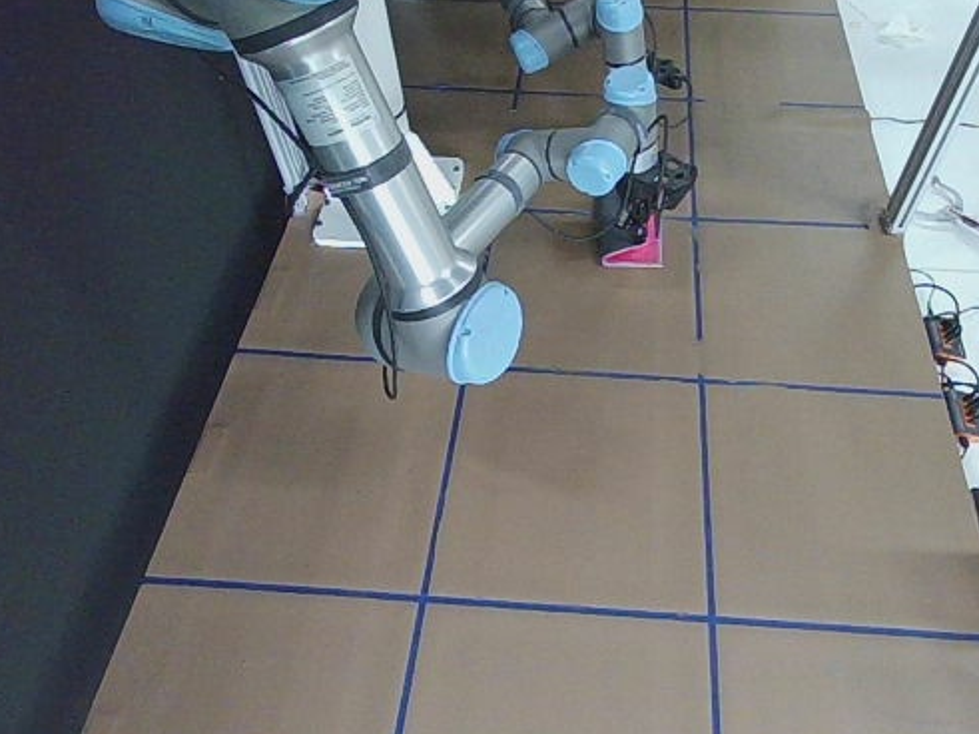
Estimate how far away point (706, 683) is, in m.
0.96
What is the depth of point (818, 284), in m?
1.36
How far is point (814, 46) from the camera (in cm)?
182.5
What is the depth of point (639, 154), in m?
1.15
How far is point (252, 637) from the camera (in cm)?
99.0
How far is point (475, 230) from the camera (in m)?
1.01
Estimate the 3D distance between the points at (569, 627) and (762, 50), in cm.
149.1
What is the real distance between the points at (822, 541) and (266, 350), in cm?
95.5
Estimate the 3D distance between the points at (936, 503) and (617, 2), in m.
0.95
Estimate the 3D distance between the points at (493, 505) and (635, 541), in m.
0.22
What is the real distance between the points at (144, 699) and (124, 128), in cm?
77.6
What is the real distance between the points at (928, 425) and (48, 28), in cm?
132.2
